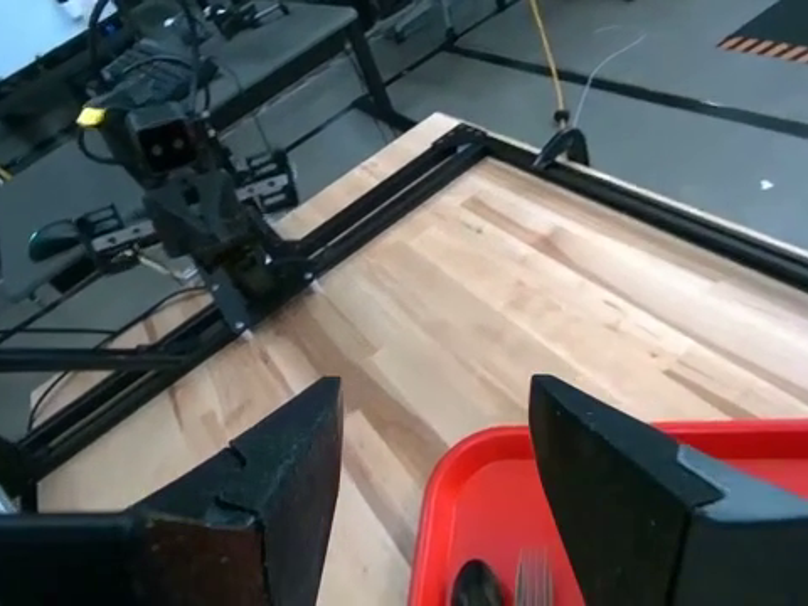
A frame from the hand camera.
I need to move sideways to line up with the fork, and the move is 9 centimeters right.
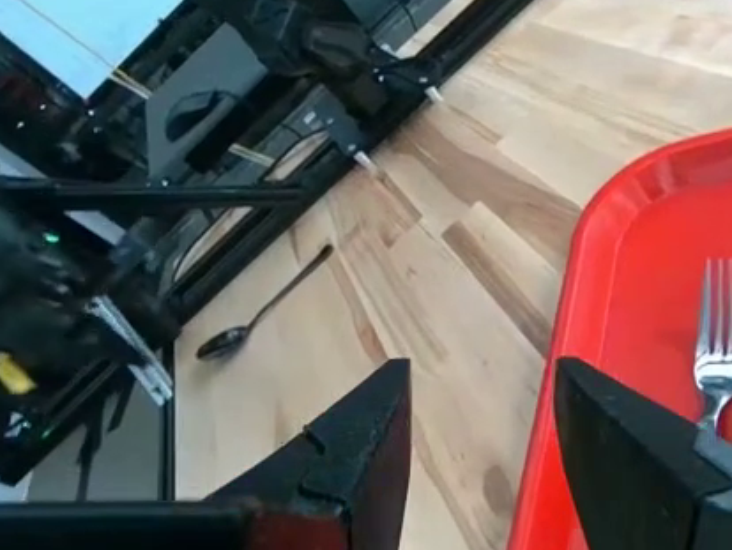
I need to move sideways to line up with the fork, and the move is 13 centimeters right.
